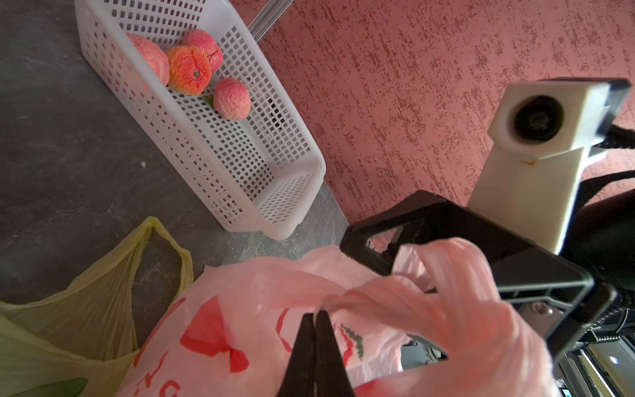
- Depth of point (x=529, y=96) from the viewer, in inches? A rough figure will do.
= 5
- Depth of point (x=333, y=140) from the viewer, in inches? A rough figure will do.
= 29
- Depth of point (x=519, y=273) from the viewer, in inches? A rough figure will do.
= 4
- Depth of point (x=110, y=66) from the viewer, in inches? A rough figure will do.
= 10
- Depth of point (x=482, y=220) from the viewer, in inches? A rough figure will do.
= 5
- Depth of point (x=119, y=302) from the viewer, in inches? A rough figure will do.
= 8
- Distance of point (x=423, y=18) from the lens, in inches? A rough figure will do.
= 22
